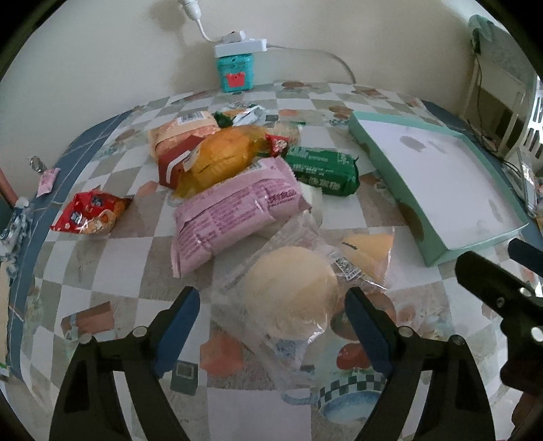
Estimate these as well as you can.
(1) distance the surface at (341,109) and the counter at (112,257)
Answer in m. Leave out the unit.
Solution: 0.409
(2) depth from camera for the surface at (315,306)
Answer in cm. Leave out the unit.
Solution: 9.3
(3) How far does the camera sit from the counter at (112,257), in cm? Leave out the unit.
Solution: 16.3
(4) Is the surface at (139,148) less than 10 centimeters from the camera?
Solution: no
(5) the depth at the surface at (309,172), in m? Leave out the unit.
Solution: 0.178
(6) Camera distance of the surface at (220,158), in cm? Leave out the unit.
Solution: 15.9
